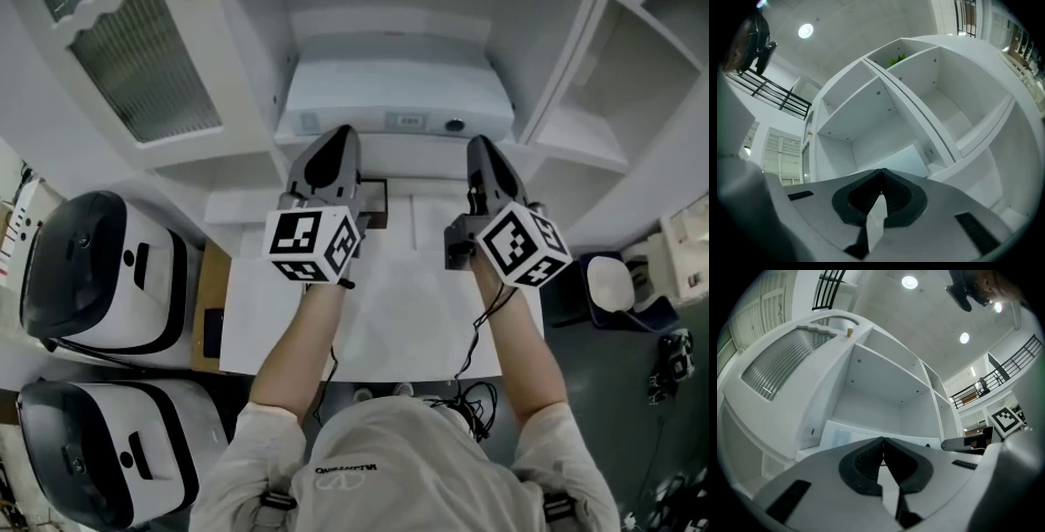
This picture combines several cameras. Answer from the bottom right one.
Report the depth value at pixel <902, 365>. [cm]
57.2
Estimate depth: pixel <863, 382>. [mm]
360
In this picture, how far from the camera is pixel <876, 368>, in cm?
28.9
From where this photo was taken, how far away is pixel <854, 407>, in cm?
36.4
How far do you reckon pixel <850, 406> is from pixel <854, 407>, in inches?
0.7
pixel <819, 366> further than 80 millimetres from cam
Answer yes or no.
Yes
